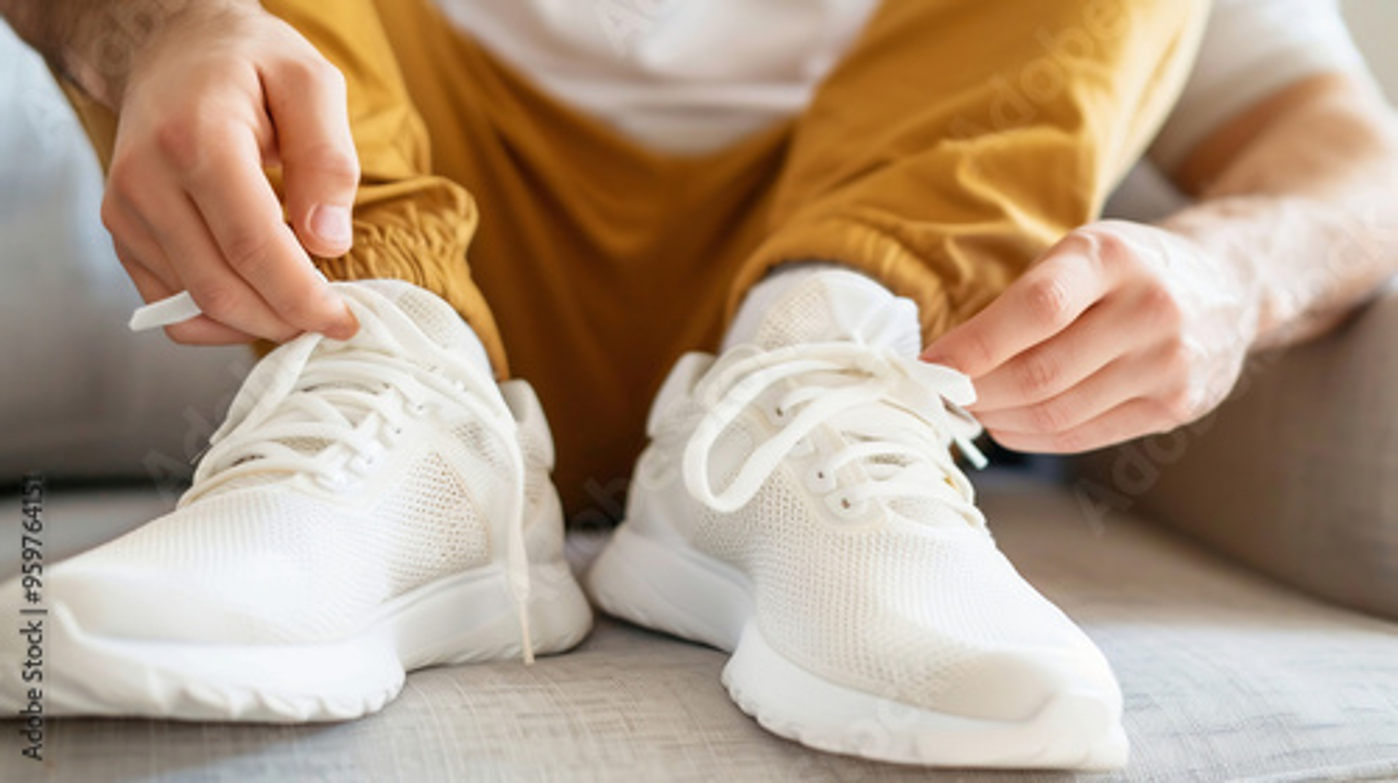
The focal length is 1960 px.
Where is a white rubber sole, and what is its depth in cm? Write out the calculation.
Pixel: (834, 706)
Endpoints: (588, 577), (1114, 767)
Size in the image = √((1114 - 588)² + (767 - 577)²) = 559 px
Real size ≈ 22.2 cm
Distance from the camera = focal length × real size / size in the image = 1960 × 22.2 / 559 = 77.8 cm
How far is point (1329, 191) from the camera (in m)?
1.070
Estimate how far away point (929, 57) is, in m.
1.028
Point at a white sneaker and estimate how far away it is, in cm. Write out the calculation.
Pixel: (851, 552)
Endpoints: (683, 362), (1035, 764)
Size in the image = √((1035 - 683)² + (764 - 362)²) = 534 px
Real size ≈ 22.8 cm
Distance from the camera = focal length × real size / size in the image = 1960 × 22.8 / 534 = 83.7 cm
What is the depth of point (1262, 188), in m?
1.084
